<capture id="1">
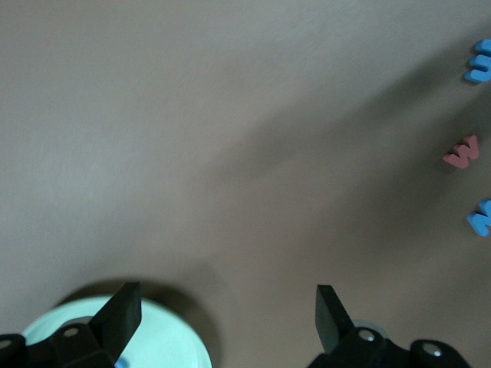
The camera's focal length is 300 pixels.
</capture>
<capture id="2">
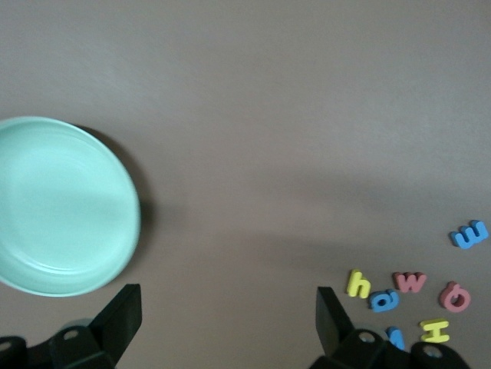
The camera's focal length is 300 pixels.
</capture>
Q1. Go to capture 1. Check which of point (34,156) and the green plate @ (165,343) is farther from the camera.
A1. green plate @ (165,343)

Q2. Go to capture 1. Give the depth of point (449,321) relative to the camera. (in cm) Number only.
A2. 36.6

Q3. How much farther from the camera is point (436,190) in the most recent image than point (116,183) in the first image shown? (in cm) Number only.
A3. 7.3

